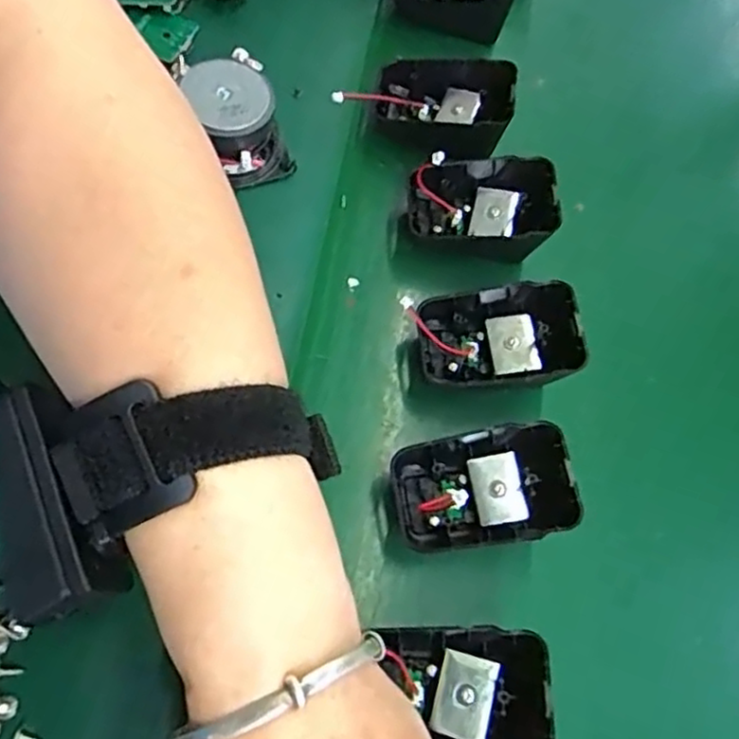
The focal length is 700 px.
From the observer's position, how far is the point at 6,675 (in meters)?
0.236

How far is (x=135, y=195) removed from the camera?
0.186m

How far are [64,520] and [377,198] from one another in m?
0.218

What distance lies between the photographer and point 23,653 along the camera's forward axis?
9.44 inches

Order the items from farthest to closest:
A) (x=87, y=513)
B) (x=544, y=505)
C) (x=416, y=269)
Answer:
(x=416, y=269) > (x=544, y=505) > (x=87, y=513)

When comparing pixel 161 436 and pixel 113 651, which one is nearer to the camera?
pixel 161 436

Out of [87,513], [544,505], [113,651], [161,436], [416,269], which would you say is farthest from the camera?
[416,269]

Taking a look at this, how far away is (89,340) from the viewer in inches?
7.34

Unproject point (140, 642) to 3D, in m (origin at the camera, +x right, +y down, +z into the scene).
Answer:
(-0.081, 0.096, 0.245)

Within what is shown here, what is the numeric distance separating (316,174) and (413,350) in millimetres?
105

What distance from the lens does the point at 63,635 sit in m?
0.243

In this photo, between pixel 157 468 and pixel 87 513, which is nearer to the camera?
pixel 157 468

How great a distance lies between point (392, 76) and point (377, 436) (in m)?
0.193

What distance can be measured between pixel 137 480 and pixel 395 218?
212mm

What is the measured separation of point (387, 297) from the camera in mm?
332

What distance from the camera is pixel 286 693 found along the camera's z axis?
17.7 cm

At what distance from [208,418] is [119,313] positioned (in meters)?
0.037

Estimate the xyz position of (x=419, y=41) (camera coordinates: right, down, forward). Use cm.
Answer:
(3.0, -19.8, 42.0)

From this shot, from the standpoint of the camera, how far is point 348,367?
317 millimetres

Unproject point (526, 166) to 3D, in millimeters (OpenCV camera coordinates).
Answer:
(75, -97, 334)

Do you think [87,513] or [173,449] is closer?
[173,449]

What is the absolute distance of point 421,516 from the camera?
0.285m
